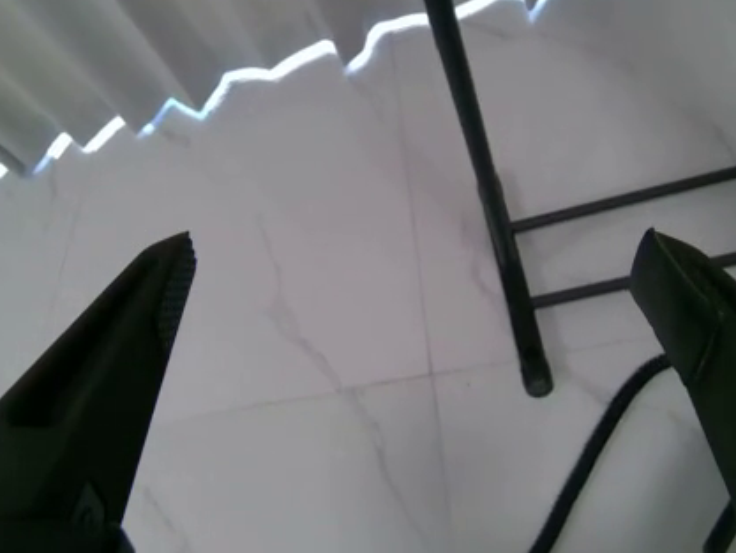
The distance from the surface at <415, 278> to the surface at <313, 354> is 21.2 cm.
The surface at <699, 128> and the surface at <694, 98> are 6.9 cm apart.
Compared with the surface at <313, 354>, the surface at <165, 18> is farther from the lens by 25.3 cm.
